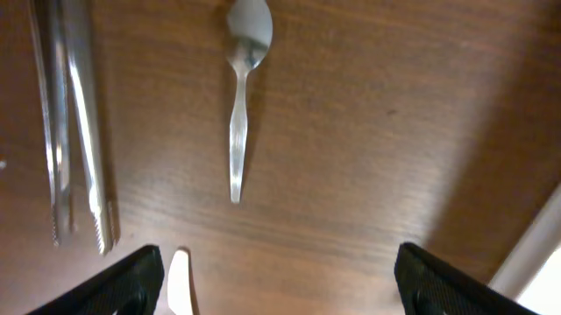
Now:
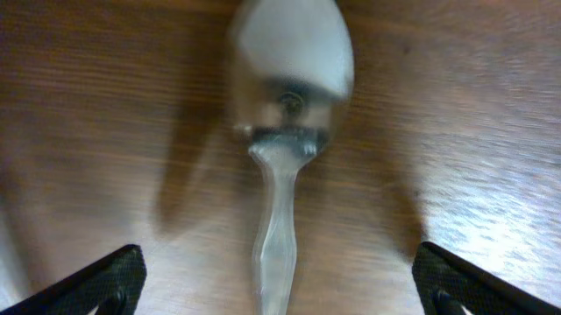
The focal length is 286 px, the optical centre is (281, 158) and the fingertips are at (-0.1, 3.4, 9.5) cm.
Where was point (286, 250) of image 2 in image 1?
[242, 120]
